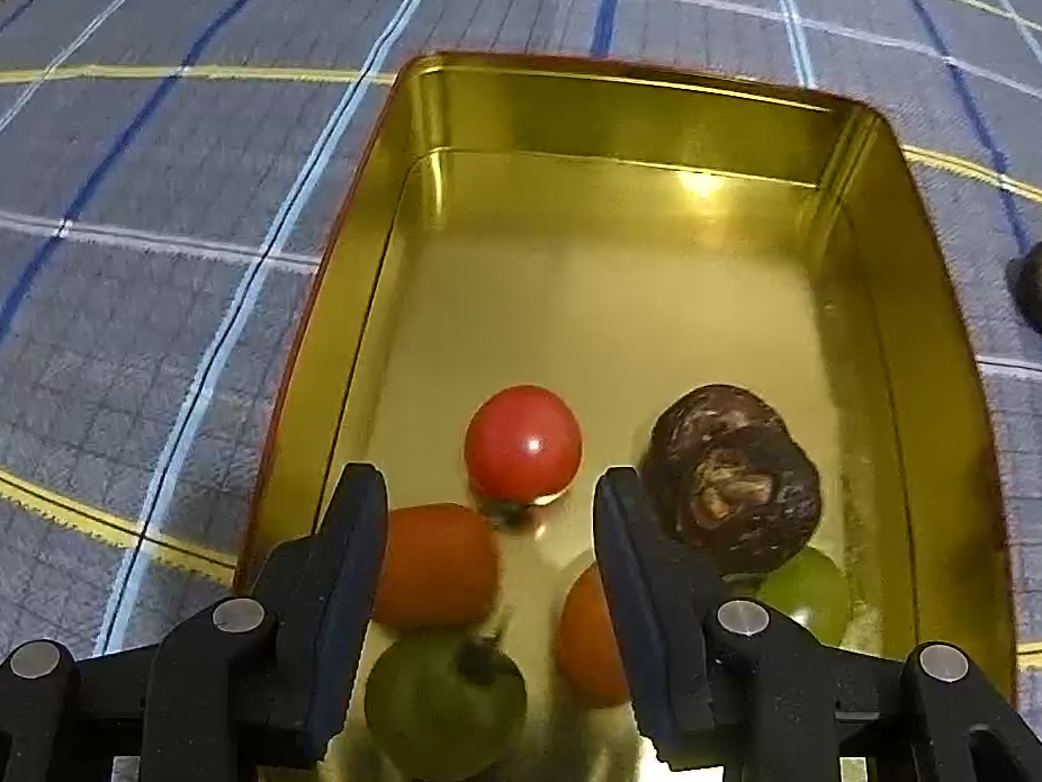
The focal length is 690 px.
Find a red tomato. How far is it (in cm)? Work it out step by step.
Pixel: (524, 446)
Endpoints: (478, 407), (560, 496)
Span in pixels = √((560 − 478)² + (496 − 407)²) = 121 px
Physical span ≈ 3.1 cm
Depth = focal length × physical span ÷ span in pixels = 690 × 3.1 ÷ 121 = 17.7 cm
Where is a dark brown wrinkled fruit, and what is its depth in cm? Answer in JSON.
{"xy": [731, 479], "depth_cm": 14.4}
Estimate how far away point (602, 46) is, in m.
0.317
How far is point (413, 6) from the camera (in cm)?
34.3
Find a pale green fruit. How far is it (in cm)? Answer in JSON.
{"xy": [802, 589], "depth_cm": 13.9}
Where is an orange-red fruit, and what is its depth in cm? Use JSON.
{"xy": [432, 564], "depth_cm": 14.7}
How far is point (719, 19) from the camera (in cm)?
33.4
